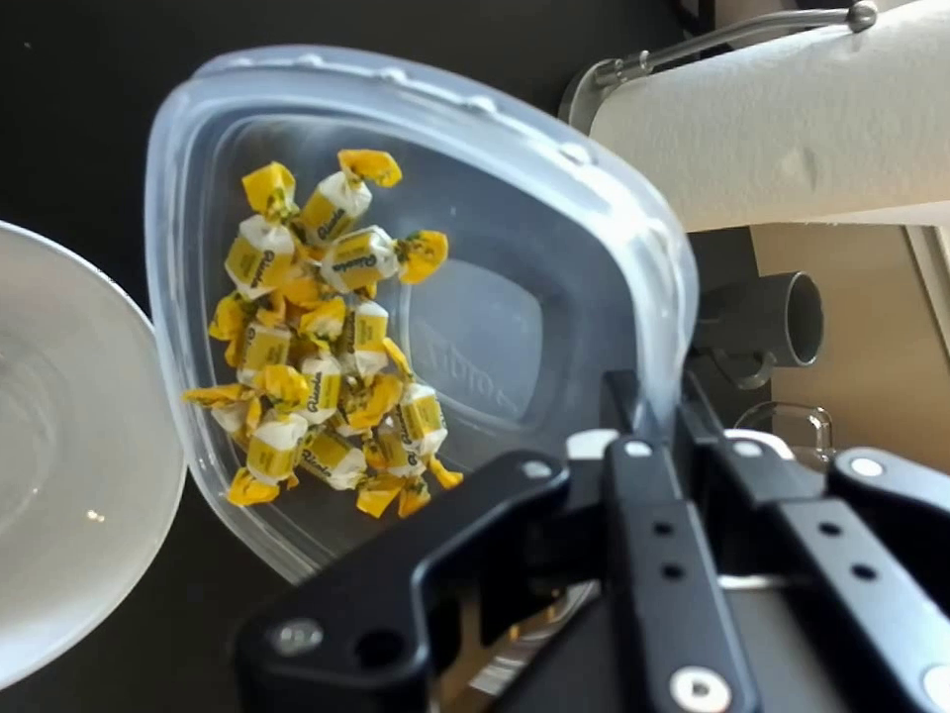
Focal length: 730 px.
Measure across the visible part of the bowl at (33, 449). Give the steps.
True size ~ 15.7 cm
Opposite edges: (35, 234), (35, 669)
Apparent size = 669 - 234 = 435 px
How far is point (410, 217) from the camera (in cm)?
19.8
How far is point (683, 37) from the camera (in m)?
0.751
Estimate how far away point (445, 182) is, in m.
0.190
